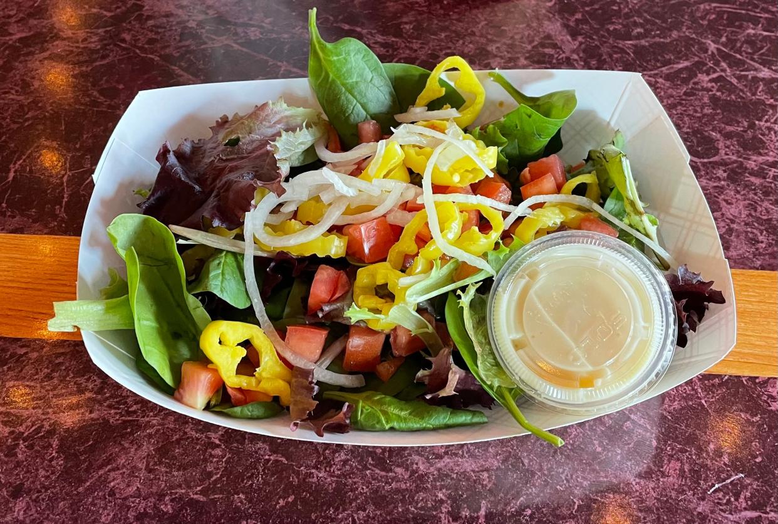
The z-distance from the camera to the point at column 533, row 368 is 10.4in.
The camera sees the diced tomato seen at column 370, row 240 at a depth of 11.1in.
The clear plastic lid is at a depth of 10.4in.
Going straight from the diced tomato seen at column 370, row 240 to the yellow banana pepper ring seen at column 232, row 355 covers 2.4in.
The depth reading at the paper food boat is 12.6in.
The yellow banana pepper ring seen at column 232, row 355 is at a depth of 10.6in.
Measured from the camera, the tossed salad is 11.1in away.
